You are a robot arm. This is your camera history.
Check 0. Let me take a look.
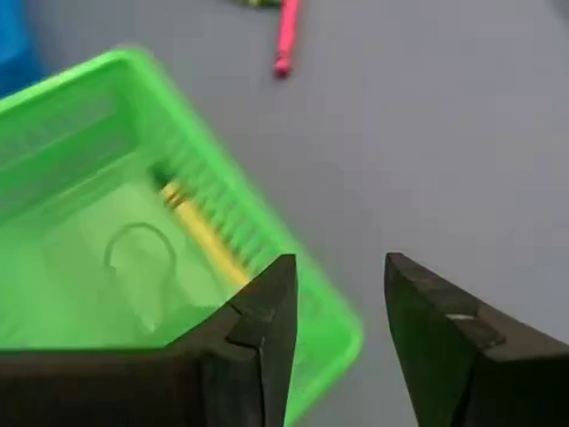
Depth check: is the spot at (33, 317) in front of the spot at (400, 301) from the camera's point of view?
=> No
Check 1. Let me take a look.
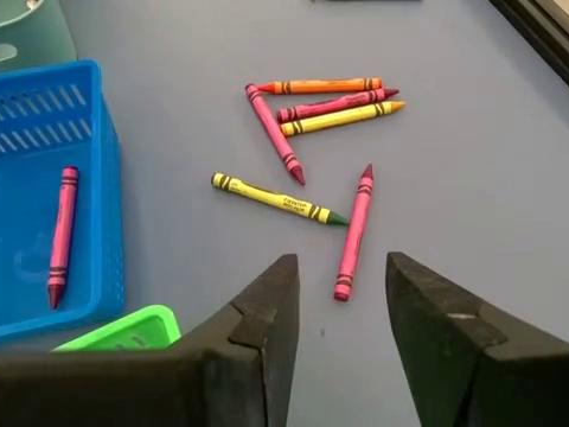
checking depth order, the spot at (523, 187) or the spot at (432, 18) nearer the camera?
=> The spot at (523, 187)
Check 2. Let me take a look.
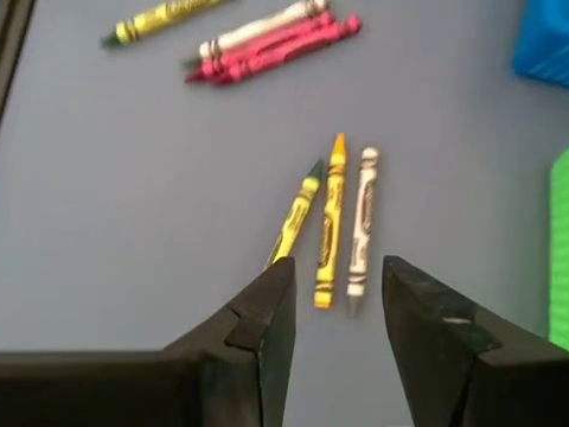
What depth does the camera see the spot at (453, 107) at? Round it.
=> Roughly 8 in
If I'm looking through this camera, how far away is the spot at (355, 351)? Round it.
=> Roughly 8 in
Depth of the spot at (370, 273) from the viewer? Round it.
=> Roughly 8 in
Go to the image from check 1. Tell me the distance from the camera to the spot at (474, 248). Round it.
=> Roughly 9 in
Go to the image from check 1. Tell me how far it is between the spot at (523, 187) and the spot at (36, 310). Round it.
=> Roughly 12 in
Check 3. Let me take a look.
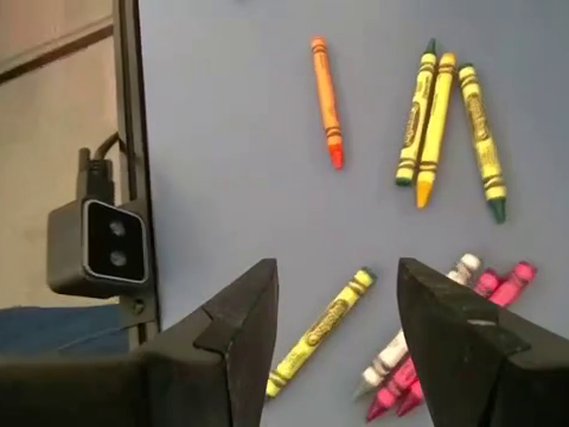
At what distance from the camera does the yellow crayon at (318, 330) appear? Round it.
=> Roughly 8 in
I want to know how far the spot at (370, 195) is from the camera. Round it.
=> Roughly 8 in
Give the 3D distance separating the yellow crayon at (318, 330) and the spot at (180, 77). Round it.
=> Roughly 8 in
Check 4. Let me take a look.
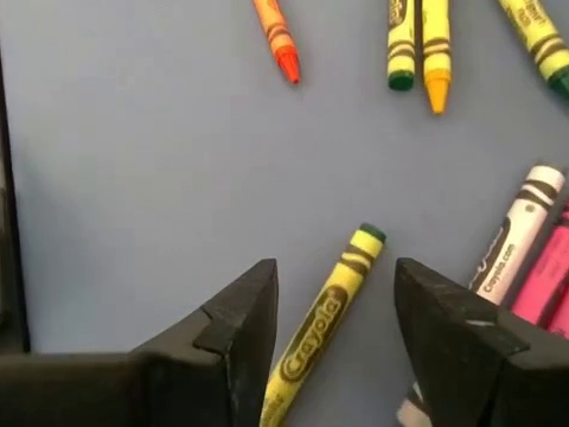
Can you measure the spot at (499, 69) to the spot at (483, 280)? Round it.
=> Roughly 3 in
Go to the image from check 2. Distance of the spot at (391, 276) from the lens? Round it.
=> Roughly 4 in
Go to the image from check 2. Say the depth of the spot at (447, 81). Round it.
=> Roughly 8 in
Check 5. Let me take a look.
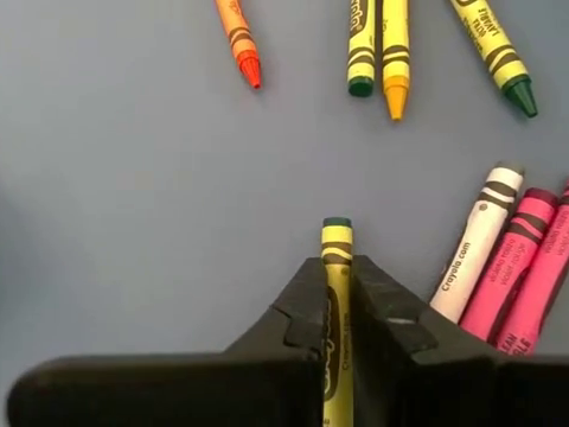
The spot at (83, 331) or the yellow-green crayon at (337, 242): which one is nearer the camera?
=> The yellow-green crayon at (337, 242)
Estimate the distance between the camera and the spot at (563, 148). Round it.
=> Roughly 4 in
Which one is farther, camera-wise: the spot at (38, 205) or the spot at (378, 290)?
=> The spot at (38, 205)
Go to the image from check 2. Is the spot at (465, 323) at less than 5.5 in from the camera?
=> Yes
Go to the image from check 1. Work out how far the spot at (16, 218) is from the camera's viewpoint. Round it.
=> Roughly 10 in
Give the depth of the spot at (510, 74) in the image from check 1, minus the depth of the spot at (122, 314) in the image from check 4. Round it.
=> 6 in
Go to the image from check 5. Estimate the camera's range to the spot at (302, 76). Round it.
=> Roughly 5 in
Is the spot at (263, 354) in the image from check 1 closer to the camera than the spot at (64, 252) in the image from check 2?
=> Yes
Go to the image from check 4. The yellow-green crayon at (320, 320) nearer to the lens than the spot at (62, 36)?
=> Yes
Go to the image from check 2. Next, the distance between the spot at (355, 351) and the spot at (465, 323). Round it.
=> Roughly 6 in
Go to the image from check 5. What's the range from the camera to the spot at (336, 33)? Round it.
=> Roughly 5 in
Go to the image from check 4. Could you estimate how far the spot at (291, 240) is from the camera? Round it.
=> Roughly 5 in
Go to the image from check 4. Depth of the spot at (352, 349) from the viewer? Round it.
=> Roughly 4 in
